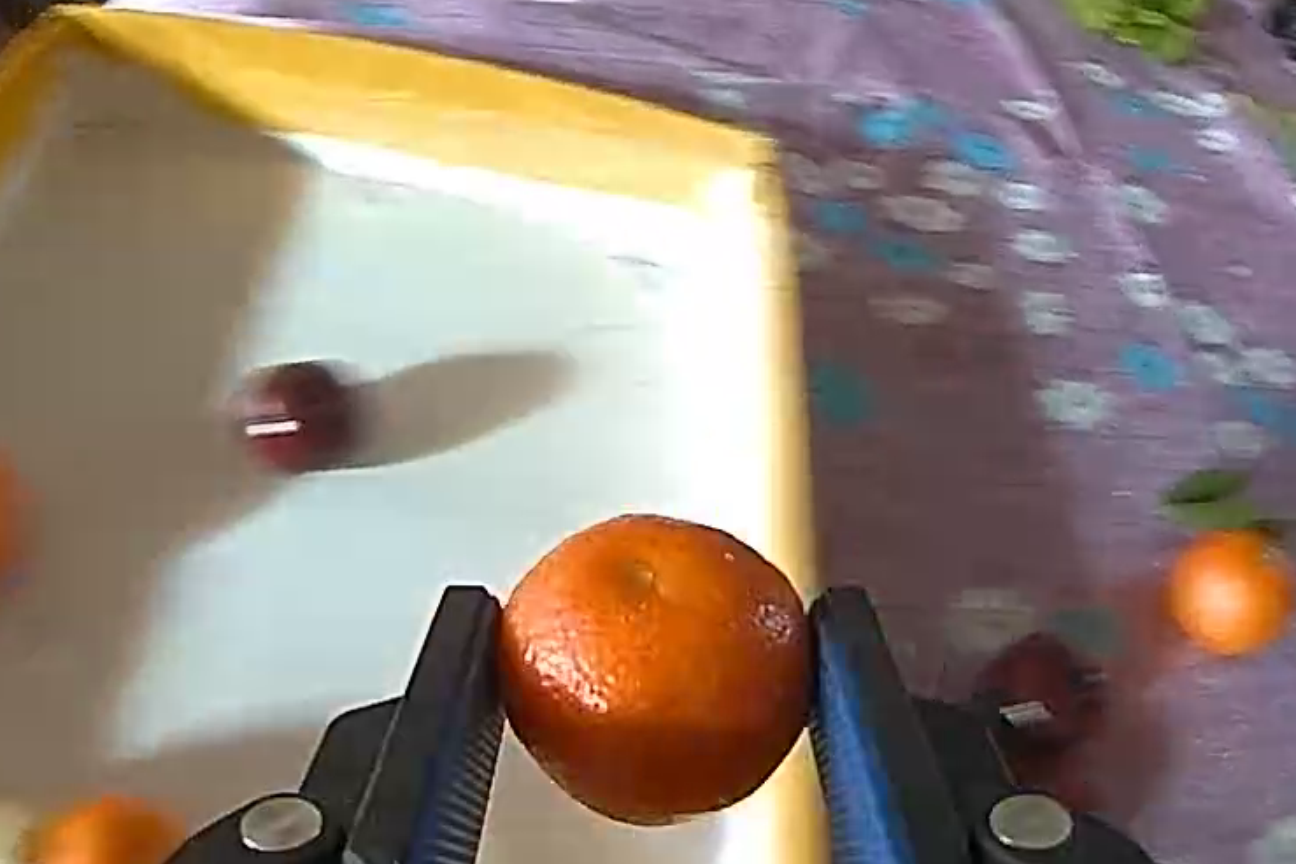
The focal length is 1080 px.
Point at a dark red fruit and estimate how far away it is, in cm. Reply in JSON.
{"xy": [297, 416], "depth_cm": 23.3}
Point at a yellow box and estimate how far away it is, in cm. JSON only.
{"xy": [783, 384], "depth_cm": 24.9}
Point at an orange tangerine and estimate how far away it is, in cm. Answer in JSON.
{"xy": [656, 670], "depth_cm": 10.9}
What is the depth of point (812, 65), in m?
0.449
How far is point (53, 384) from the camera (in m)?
0.245
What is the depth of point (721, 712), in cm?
10.8
